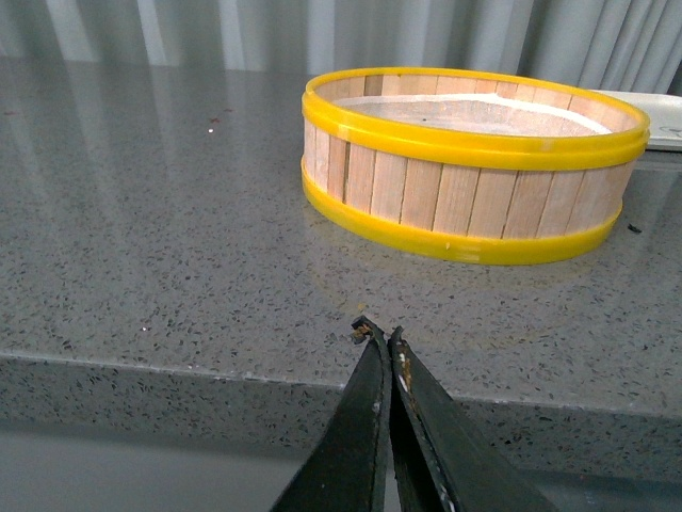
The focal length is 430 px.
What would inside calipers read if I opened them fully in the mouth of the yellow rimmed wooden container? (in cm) 21.3 centimetres
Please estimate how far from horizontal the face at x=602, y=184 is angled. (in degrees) 90 deg
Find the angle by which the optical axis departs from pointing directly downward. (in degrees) 59 deg
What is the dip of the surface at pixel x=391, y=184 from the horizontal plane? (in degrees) 87 deg
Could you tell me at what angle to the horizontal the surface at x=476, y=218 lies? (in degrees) 90 deg
